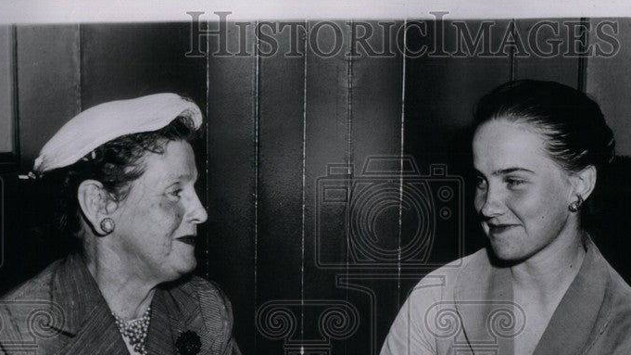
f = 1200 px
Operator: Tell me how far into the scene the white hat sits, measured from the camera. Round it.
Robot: 1.4 meters
